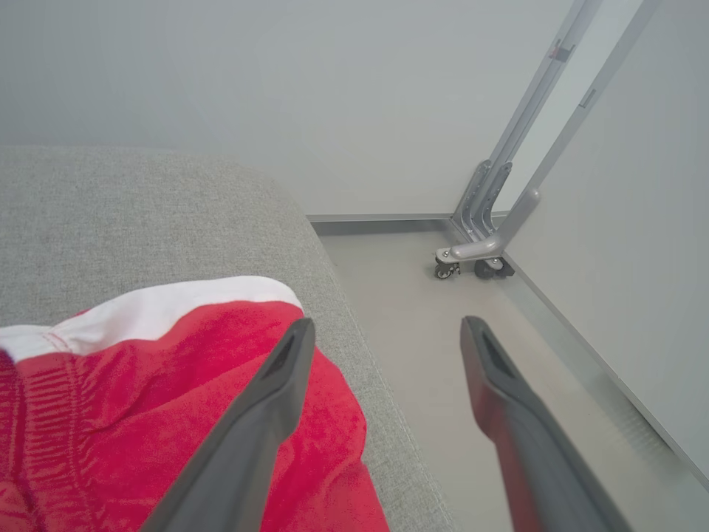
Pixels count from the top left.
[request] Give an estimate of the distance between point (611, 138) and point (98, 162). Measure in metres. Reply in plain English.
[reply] approx 0.747 m
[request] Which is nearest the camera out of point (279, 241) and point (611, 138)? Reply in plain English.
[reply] Point (279, 241) is nearer the lens.
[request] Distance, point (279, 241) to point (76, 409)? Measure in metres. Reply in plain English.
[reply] It comes to 0.184 m.
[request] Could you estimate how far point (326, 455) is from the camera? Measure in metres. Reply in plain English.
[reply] Around 0.145 m.
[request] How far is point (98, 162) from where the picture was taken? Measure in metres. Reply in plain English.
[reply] Depth: 0.302 m.
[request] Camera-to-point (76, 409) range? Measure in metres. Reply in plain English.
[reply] Around 0.128 m.
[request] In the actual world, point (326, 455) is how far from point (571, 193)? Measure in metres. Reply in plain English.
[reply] Roughly 0.746 m in a straight line.
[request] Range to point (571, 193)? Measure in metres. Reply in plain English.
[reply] It's 0.705 m away.
